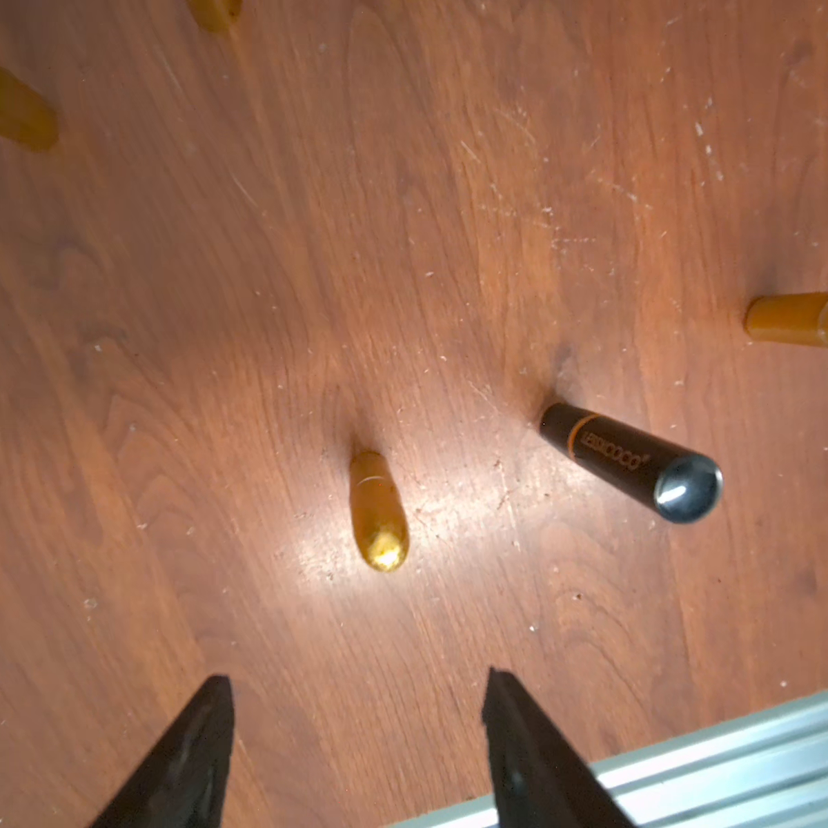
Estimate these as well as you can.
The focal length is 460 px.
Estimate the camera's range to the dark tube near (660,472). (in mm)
I'd say 135 mm.
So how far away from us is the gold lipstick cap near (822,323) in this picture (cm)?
Estimated at 17.0 cm.
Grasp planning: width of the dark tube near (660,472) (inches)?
Around 0.7 in across.
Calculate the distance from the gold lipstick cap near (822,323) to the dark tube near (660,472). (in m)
I get 0.101 m.
